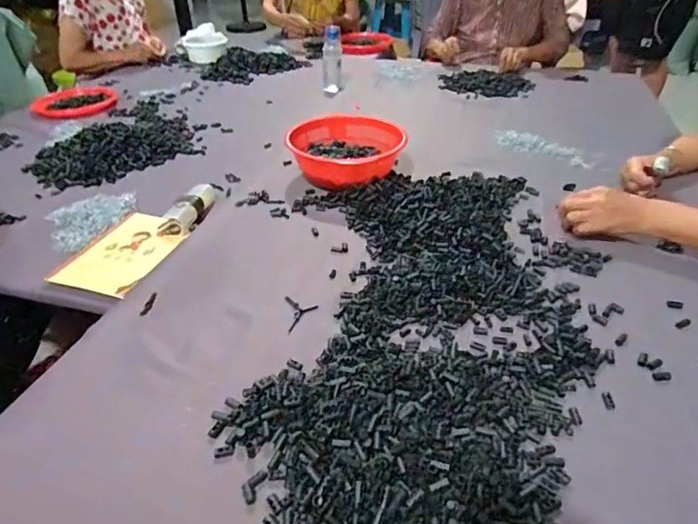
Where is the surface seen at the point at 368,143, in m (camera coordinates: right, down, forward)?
(0.045, -0.276, 1.114)

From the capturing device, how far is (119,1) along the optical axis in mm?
2016

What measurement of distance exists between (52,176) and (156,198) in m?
0.26

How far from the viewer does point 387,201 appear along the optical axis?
867mm

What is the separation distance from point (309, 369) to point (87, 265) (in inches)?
17.89

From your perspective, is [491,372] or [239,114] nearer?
[491,372]

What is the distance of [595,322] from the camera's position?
25.52 inches

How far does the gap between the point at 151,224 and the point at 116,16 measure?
1.61 metres

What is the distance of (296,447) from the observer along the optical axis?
0.48 meters

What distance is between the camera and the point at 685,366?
587mm

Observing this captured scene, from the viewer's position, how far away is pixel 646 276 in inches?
28.81

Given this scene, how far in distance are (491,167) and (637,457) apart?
2.305ft

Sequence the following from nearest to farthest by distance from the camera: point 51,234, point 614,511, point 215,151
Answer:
point 614,511 → point 51,234 → point 215,151

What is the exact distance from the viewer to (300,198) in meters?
0.93

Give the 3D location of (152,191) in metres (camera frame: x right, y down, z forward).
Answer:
(-0.425, -0.152, 1.035)

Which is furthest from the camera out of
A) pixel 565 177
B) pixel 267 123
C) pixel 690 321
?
pixel 267 123

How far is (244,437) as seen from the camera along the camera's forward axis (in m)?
0.49

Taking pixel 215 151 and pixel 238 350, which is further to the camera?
pixel 215 151

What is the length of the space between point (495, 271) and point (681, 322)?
0.25m

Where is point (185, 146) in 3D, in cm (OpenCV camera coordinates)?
(-41.9, -29.7, 122.7)

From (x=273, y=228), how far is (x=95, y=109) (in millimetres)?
1008

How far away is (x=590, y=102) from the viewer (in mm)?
1445
